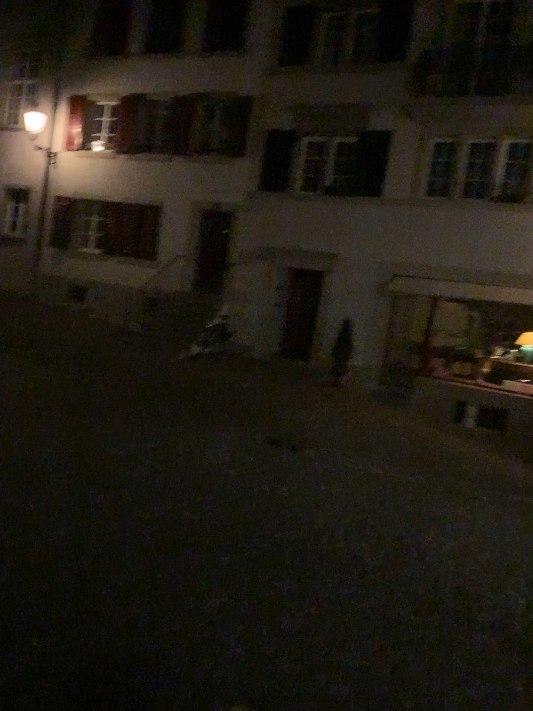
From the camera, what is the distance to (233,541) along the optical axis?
13.3ft

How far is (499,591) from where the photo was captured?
4.28 m

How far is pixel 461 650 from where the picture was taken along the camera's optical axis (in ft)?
10.7

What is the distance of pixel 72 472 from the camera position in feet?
14.8

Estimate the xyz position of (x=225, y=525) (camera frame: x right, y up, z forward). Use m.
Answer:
(-0.29, -1.28, 4.29)

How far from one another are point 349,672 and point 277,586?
79cm

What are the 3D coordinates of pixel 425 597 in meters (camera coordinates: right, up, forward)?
(1.04, -1.63, 3.87)

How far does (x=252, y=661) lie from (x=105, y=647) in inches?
26.9

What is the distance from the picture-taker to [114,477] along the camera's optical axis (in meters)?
4.65

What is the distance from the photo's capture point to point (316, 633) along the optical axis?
10.2 feet

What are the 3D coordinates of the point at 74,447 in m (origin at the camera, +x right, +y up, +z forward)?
(-1.60, -0.83, 4.97)

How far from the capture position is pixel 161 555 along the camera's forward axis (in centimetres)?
360

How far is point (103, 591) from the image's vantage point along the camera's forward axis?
3.03 m

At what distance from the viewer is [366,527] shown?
4922 mm
